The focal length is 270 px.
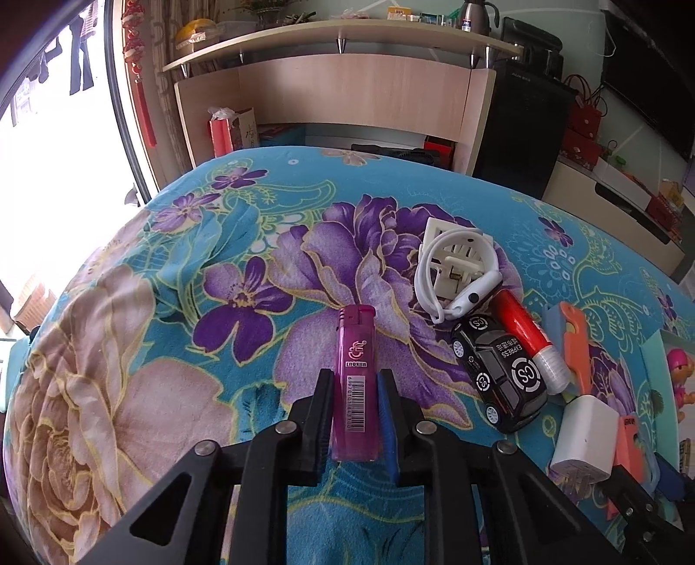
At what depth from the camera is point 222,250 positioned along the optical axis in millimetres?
183

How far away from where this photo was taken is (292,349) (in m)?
0.141

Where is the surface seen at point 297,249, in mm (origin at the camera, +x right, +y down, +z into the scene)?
(-40, -41, 185)

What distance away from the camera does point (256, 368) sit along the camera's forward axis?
13.3cm

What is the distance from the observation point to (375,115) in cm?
104.7

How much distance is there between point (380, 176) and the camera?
10.47 inches

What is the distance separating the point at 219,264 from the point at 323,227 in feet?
0.279

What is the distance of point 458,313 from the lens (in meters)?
0.136

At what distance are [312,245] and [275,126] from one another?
1423mm

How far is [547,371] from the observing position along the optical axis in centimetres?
10.9

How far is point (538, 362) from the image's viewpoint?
4.53 inches

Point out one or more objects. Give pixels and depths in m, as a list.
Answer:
- white watch (456,278): 0.160 m
- black toy car (499,373): 0.113 m
- magenta lighter (355,382): 0.111 m
- red glue stick (527,334): 0.125 m

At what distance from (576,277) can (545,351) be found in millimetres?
136

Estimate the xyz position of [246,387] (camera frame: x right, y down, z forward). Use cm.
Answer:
(-5.5, 4.2, 12.6)

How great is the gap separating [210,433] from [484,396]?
5.53 inches

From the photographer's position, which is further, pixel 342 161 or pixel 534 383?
pixel 342 161

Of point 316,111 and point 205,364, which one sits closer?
point 205,364

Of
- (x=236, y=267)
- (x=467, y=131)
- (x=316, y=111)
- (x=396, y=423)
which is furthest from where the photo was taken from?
(x=316, y=111)
